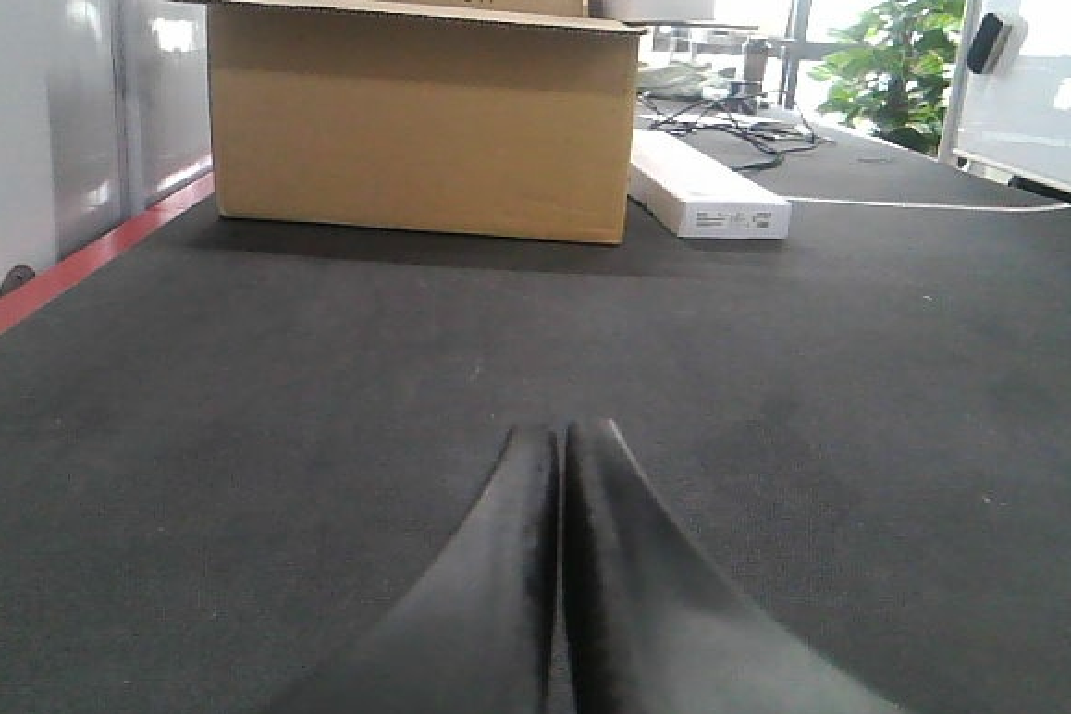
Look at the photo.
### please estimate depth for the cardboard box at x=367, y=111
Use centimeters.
Roughly 95.2 cm

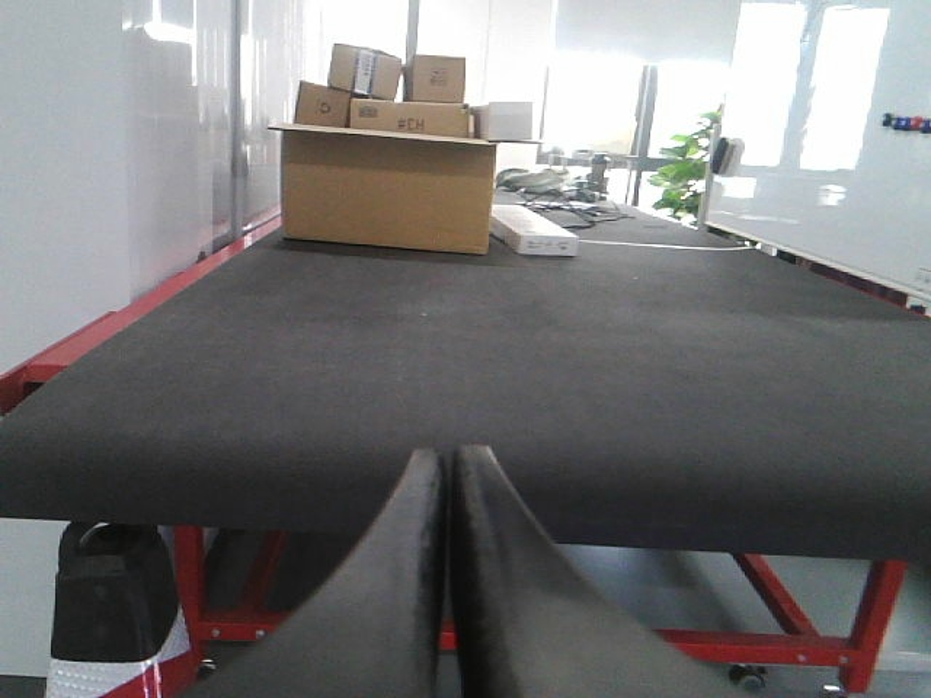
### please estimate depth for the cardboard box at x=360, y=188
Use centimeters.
Roughly 150.3 cm

